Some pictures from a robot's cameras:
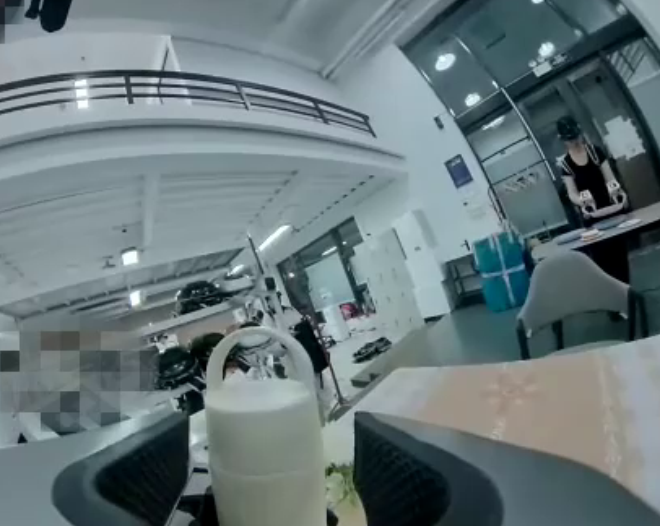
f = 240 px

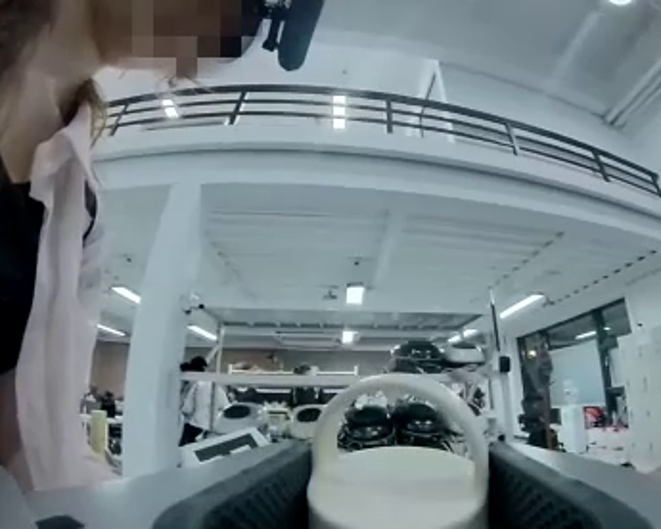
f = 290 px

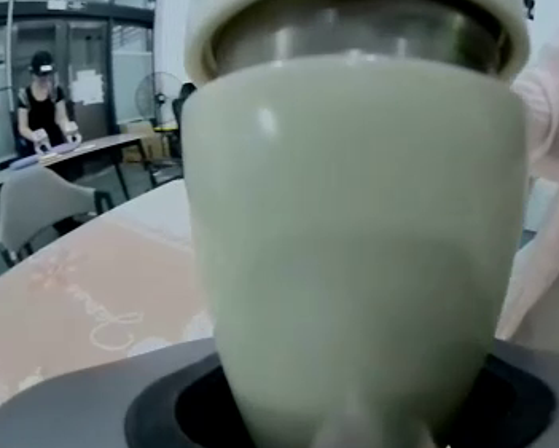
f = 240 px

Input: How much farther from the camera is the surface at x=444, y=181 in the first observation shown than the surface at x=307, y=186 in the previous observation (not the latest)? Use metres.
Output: 1.86 m.
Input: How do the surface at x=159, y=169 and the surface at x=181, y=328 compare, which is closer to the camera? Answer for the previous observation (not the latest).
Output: The surface at x=181, y=328.
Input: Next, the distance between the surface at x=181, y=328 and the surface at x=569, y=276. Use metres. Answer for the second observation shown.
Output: Roughly 4.86 m.
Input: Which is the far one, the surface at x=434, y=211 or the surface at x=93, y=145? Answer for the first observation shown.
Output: The surface at x=434, y=211.
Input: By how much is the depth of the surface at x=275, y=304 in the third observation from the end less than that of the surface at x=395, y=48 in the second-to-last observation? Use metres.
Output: 1.49 m.
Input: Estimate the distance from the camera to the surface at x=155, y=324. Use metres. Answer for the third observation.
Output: Roughly 0.27 m.
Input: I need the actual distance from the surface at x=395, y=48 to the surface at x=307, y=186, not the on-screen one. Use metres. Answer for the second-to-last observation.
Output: Roughly 2.79 m.
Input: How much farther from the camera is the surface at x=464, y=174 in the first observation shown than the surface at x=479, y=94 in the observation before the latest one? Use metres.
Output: 0.50 m.
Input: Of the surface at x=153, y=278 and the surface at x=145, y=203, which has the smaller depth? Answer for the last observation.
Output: The surface at x=153, y=278.
